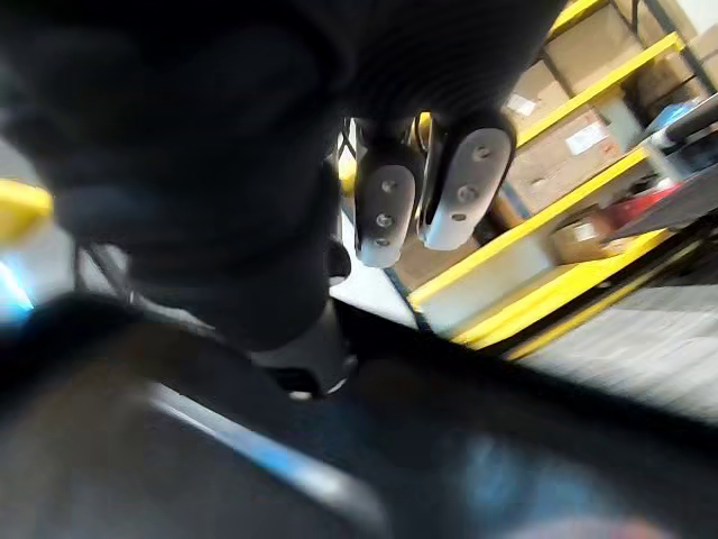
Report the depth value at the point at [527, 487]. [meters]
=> About 0.091 meters
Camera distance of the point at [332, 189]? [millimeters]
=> About 68 millimeters
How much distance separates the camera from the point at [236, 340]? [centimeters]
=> About 8.5 centimeters
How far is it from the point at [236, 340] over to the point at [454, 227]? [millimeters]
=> About 77 millimeters
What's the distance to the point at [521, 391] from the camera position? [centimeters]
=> About 9.6 centimeters
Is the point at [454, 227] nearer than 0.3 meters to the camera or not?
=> Yep
